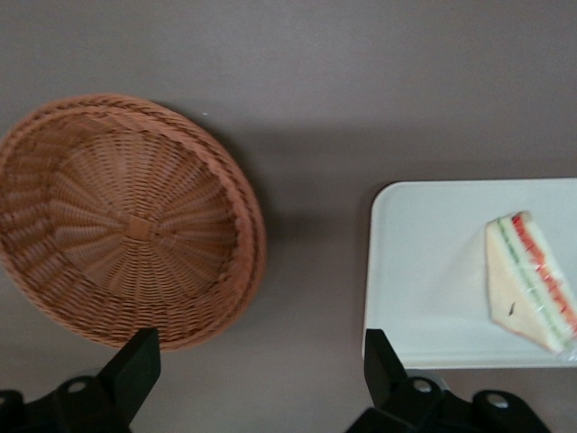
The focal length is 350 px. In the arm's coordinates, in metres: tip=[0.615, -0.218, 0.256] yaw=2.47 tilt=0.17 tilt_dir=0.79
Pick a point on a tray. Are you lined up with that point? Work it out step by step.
Tray: at (424, 271)
Going straight down, the gripper lands at: (282, 194)
Error right in the image ~ 0.175 m
Error up in the image ~ -0.101 m
Image right, in the arm's axes = (cos(yaw), sin(yaw)) = (cos(2.47), sin(2.47)) = (-0.783, 0.622)
Image up, in the arm's axes = (-sin(yaw), cos(yaw)) = (-0.622, -0.783)
Move = error right * image right + error up * image up = 0.175 * (-0.783, 0.622) + (-0.101) * (-0.622, -0.783) = (-0.074, 0.188) m
Target = tip + move = (0.615, -0.218) + (-0.074, 0.188) = (0.541, -0.030) m
Distance to move = sqrt((-0.074)**2 + 0.188**2) = 0.202 m
Lined up (within 0.02 m)? 0.202 >= 0.02, so no
